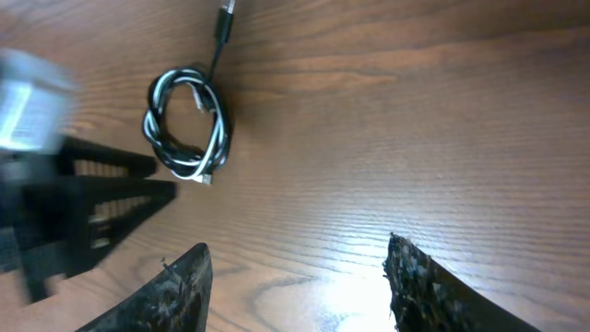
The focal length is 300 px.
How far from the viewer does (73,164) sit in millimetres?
212

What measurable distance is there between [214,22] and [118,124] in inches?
8.61

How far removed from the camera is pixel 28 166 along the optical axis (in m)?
0.17

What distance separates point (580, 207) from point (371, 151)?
0.14 metres

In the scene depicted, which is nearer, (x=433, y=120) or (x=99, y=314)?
(x=433, y=120)

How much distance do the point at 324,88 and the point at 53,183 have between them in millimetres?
214

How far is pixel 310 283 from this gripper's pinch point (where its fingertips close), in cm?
21.7

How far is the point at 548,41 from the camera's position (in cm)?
19.8

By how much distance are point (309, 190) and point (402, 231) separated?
0.300 feet

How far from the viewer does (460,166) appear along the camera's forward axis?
0.23 m

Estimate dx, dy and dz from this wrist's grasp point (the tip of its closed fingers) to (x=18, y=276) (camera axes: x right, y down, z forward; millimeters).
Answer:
(-146, 25, 64)

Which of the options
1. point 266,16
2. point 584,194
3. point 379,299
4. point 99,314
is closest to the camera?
point 584,194

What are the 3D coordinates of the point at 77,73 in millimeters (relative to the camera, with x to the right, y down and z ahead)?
(-351, -150, 486)

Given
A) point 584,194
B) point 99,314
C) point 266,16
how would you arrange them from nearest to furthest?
point 584,194 → point 266,16 → point 99,314

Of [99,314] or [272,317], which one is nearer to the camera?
[272,317]

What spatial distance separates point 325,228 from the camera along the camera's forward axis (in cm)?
28.3

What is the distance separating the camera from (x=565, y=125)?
7.70 inches

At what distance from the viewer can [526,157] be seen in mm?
206

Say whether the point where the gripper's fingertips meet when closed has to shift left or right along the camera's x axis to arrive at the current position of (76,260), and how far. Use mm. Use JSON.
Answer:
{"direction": "left", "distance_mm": 135}

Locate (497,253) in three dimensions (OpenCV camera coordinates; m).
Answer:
(0.150, 0.065, 0.217)

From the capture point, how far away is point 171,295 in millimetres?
68

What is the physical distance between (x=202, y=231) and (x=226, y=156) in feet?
0.33

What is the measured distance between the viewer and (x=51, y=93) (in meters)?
0.16

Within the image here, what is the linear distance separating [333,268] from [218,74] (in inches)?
9.50

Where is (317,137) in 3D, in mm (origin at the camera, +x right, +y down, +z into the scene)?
(24, -25, 283)

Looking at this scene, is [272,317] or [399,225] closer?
[399,225]

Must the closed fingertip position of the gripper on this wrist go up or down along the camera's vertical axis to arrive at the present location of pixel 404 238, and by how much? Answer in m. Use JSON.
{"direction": "down", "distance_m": 0.027}
